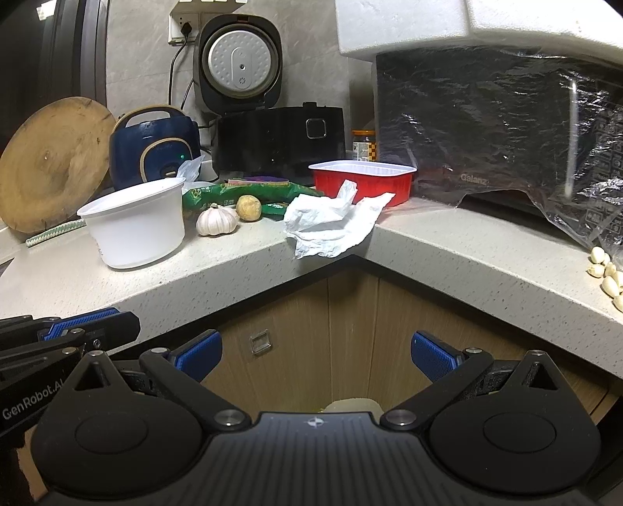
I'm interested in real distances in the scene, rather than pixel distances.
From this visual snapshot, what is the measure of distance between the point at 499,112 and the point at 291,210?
12.08 inches

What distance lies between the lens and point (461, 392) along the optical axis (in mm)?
64

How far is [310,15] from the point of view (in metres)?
0.623

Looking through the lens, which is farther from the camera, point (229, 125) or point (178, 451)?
point (229, 125)

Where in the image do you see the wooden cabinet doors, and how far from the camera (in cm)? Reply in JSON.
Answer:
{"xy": [311, 331], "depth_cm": 43.2}

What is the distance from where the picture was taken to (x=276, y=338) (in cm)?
39.1

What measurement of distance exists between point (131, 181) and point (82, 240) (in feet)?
0.506

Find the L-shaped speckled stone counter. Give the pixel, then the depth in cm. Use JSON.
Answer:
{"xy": [467, 248], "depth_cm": 29.0}

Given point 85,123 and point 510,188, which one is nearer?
point 510,188

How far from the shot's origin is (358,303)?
0.452 m

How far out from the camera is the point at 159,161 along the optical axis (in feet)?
1.599

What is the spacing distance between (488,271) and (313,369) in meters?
0.323

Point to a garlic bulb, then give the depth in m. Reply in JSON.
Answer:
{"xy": [215, 222], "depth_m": 0.346}

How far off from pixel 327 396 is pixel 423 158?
1.543ft

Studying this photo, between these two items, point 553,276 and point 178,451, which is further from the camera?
point 553,276

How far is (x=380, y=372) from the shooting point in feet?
1.547

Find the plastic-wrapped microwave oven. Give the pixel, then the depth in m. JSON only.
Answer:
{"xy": [486, 129], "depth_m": 0.322}

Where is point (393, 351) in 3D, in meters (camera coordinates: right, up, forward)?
(0.119, -0.132, 0.428)

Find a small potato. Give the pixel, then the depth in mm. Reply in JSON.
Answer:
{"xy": [248, 207], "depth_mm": 389}

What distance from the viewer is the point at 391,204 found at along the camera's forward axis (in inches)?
17.25

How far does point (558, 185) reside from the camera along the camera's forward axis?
263mm

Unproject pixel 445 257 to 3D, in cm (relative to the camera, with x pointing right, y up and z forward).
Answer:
(13.7, 0.8, 29.1)
